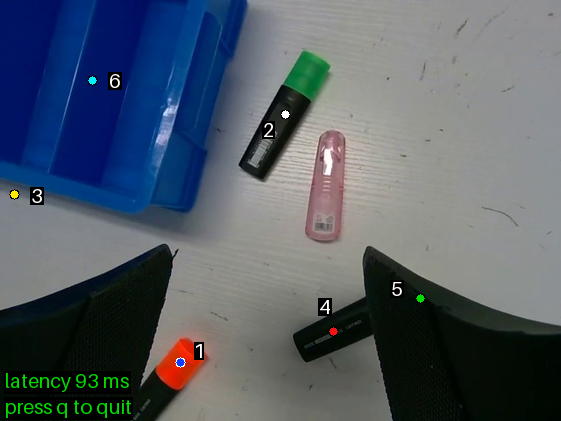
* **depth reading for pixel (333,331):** 0.26 m.
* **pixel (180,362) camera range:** 0.27 m.
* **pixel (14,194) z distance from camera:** 0.31 m.
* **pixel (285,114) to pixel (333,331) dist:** 0.17 m.
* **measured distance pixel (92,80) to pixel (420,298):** 0.27 m.
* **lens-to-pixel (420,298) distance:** 0.09 m.
